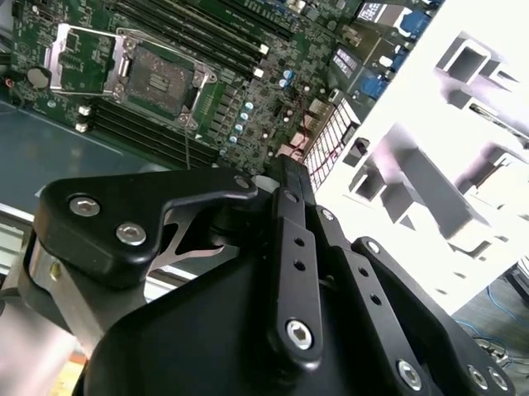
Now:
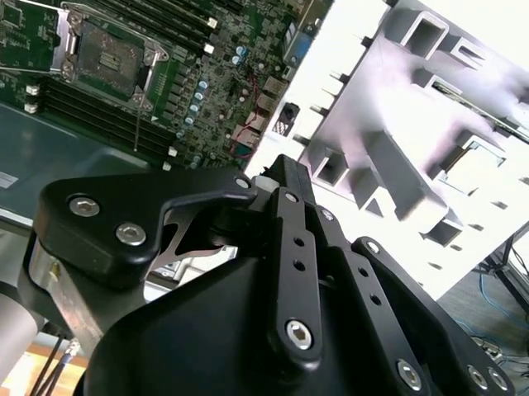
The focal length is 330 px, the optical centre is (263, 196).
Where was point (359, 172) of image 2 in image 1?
[392, 187]
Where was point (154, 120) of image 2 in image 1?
[198, 137]
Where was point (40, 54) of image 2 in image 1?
[92, 75]
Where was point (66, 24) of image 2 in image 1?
[121, 49]
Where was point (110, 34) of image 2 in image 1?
[161, 57]
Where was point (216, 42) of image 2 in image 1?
[264, 66]
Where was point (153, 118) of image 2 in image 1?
[197, 136]
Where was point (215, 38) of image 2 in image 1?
[265, 63]
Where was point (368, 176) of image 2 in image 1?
[400, 191]
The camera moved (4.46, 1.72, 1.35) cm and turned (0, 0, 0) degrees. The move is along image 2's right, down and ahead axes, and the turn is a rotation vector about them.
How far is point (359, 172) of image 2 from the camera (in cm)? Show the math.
Match in image 1: (392, 187)
Lens distortion: small
With the camera's turn undone = (392, 187) rotated by (0, 0, 0) degrees = (392, 187)
Disparity in x = 392 − 359 = 33 px
Pixels from centre = 392 − 263 = 129 px
Depth = (focal length × move right − pixels from centre × move ahead) / disparity = (330 × 4.46 − 129 × 1.35) / 33 = (1471.8 − 174.15) / 33 = 1297.65 / 33 = 39.3 cm
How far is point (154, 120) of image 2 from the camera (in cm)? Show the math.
Match in image 1: (198, 137)
Lens distortion: small
With the camera's turn undone = (198, 137) rotated by (0, 0, 0) degrees = (198, 137)
Disparity in x = 198 − 154 = 44 px
Pixels from centre = 198 − 263 = -65 px
Depth = (focal length × move right − pixels from centre × move ahead) / disparity = (330 × 4.46 − (-65) × 1.35) / 44 = (1471.8 − (-87.75)) / 44 = 1559.55 / 44 = 35.4 cm
